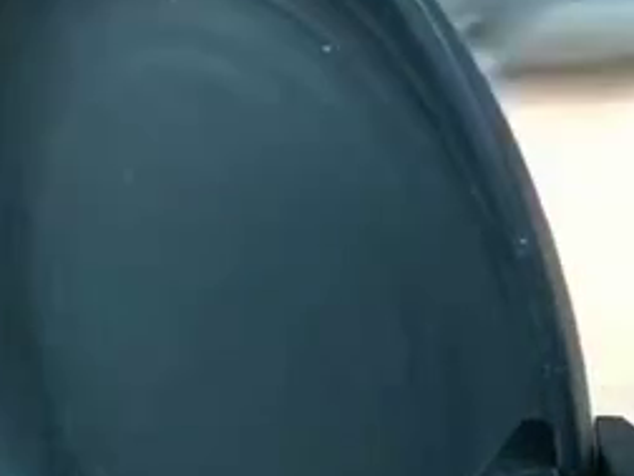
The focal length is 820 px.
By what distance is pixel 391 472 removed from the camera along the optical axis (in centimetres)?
12.8

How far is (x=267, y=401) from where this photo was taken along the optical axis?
0.14 meters

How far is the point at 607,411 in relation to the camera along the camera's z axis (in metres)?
0.42

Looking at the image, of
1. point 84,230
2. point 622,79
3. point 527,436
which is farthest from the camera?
point 622,79

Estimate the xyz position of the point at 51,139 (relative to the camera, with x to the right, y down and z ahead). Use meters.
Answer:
(-0.049, -0.018, 0.173)

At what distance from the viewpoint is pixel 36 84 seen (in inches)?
6.81

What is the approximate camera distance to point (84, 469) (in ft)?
0.57

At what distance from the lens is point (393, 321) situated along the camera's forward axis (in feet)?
0.42

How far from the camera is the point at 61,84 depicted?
16.9cm

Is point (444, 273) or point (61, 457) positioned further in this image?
point (61, 457)

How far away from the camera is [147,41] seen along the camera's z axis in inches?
6.11

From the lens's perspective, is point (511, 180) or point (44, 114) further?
point (44, 114)

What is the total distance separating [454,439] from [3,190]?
11.0cm

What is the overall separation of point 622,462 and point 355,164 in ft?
0.21

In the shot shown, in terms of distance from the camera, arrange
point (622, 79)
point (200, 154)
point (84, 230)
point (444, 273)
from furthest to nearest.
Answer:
1. point (622, 79)
2. point (84, 230)
3. point (200, 154)
4. point (444, 273)

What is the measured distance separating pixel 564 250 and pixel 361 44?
405 mm

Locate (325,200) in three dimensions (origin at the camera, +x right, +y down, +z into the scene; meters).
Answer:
(0.002, -0.006, 0.134)

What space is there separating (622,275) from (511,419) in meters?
0.38

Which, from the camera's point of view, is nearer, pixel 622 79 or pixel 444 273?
pixel 444 273

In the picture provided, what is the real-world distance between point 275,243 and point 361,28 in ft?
0.12

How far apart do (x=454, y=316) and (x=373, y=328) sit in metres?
0.01

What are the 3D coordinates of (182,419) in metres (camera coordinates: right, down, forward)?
(-0.024, 0.034, 0.156)

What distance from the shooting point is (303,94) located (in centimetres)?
13.6
